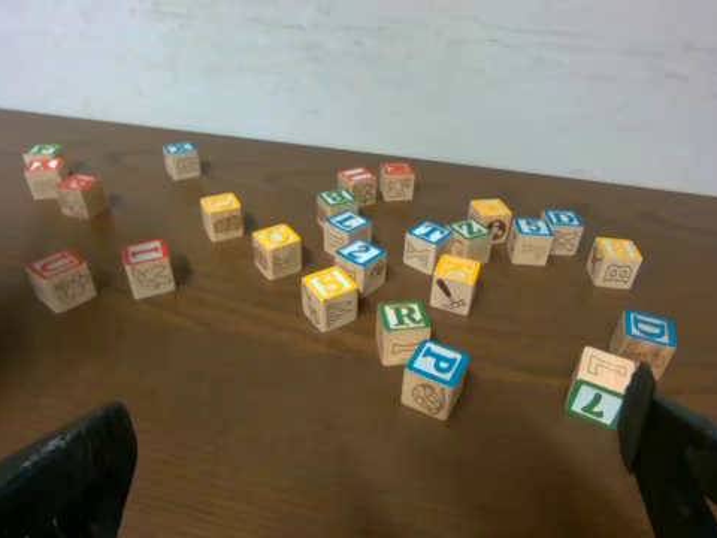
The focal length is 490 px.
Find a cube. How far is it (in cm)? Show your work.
Pixel: (435, 366)
Opposite edges: (421, 411), (445, 345)
Apparent size = √((445 − 421)² + (411 − 345)²) = 70 px
True size ≈ 4.1 cm
Distance from the camera = focal length × true size ÷ apparent size = 490 × 4.1 ÷ 70 = 28.7 cm
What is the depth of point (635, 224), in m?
0.50
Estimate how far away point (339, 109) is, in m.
0.59
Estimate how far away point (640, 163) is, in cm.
56.0
